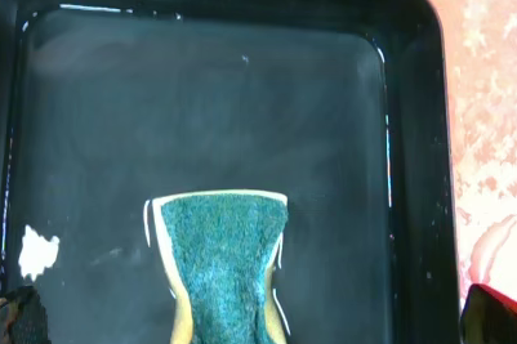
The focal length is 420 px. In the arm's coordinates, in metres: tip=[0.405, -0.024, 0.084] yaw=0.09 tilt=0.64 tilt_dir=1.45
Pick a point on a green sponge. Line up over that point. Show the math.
Green sponge: at (224, 289)
Where the gripper would land: (225, 278)
Offset right in the image: about 0.000 m
Offset up in the image: about -0.004 m
Image right, in the arm's axes = (cos(yaw), sin(yaw)) = (cos(0.09), sin(0.09)) = (0.996, 0.090)
Image up, in the arm's axes = (-sin(yaw), cos(yaw)) = (-0.090, 0.996)
Move = offset right * image right + offset up * image up = 0.000 * (0.996, 0.090) + (-0.004) * (-0.090, 0.996) = (0.000, -0.004) m
Target = tip + move = (0.405, -0.024) + (0.000, -0.004) = (0.405, -0.028) m
Distance to move = sqrt(0.000^2 + (-0.004)^2) = 0.004 m
Already lined up (within 0.02 m)? 0.004 < 0.02, so yes
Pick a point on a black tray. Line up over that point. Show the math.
Black tray: at (203, 83)
Where the gripper would land: (225, 278)
Offset right in the image: about -0.010 m
Offset up in the image: about 0.085 m
Image right, in the arm's axes = (cos(yaw), sin(yaw)) = (cos(0.09), sin(0.09)) = (0.996, 0.090)
Image up, in the arm's axes = (-sin(yaw), cos(yaw)) = (-0.090, 0.996)
Move = offset right * image right + offset up * image up = -0.010 * (0.996, 0.090) + 0.085 * (-0.090, 0.996) = (-0.018, 0.084) m
Target = tip + move = (0.405, -0.024) + (-0.018, 0.084) = (0.387, 0.060) m
Distance to move = sqrt((-0.018)^2 + 0.084^2) = 0.086 m
Already lined up (within 0.02 m)? 0.086 >= 0.02, so no
